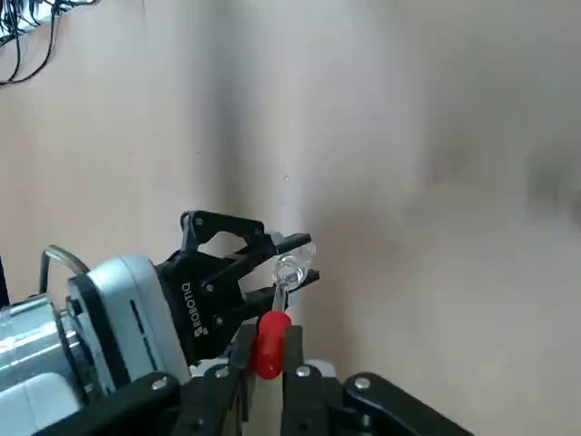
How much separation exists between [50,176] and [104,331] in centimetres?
87.1

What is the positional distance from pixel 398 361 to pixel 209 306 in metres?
0.301

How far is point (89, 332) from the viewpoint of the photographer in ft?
0.491

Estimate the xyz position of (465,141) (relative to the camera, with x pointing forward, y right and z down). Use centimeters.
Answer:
(36.3, 18.0, -8.1)

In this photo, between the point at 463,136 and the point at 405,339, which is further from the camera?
the point at 405,339

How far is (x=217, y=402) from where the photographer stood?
93mm

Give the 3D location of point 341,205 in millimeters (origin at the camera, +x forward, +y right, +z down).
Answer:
(450, 64, -18)

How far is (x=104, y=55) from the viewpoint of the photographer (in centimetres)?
65.4

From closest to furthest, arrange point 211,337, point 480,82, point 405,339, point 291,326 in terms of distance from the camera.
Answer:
1. point 291,326
2. point 211,337
3. point 480,82
4. point 405,339

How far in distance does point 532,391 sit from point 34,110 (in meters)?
1.071

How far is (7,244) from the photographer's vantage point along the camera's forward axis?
1049 millimetres

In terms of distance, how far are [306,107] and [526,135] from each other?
0.246m

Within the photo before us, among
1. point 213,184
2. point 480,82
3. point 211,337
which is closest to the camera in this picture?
point 211,337

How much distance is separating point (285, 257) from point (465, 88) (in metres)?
0.262

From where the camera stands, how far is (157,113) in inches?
23.77

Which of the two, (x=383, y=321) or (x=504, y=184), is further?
(x=383, y=321)

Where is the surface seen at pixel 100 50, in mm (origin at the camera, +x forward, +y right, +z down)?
(660, -363, -320)

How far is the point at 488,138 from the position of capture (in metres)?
0.351

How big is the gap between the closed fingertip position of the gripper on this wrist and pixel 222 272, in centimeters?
10.7

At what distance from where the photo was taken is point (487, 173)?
0.358 meters

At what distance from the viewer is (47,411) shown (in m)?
0.165

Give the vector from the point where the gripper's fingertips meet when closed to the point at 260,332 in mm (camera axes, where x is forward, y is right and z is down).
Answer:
(-7, -4, -7)

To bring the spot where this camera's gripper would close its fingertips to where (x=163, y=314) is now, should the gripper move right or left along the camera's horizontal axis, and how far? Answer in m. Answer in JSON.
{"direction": "left", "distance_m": 0.049}

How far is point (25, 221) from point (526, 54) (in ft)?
3.753

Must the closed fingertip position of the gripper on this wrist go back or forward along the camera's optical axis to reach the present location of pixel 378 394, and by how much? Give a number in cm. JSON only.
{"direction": "back", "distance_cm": 6.0}

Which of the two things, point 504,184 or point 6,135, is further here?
point 6,135

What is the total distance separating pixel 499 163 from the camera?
0.350m
